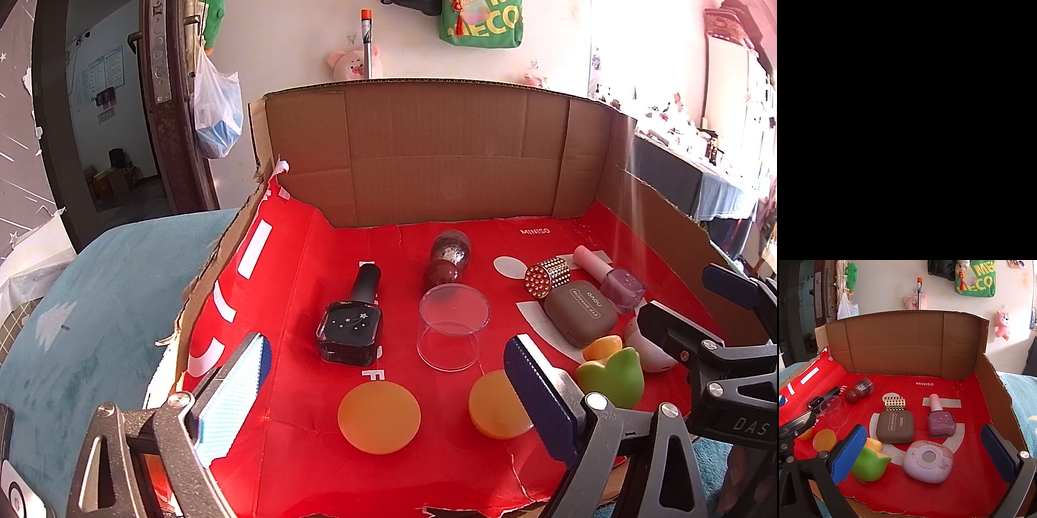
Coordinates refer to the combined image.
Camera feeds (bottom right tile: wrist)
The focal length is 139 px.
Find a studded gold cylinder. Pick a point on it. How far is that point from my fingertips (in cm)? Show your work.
Where the fingertips would meet: pixel (924, 424), depth ≈ 12.9 cm
Studded gold cylinder: pixel (895, 404), depth ≈ 19.3 cm
Ahead = object depth - fingertip depth = 19.3 - 12.9 = 6.4 cm
Right of the fingertips ≈ -4.0 cm
Down from the fingertips ≈ -1.0 cm
Total distance = √(ahead² + right² + down²) = √(6.4² + (-4.0)² + (-1.0)²) = 7.6 cm
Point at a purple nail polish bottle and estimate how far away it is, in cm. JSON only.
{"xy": [941, 419], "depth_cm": 17.3}
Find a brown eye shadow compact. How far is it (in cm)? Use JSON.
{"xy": [895, 426], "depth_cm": 16.1}
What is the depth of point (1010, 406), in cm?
11.2
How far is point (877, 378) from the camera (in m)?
0.28
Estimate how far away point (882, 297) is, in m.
0.99
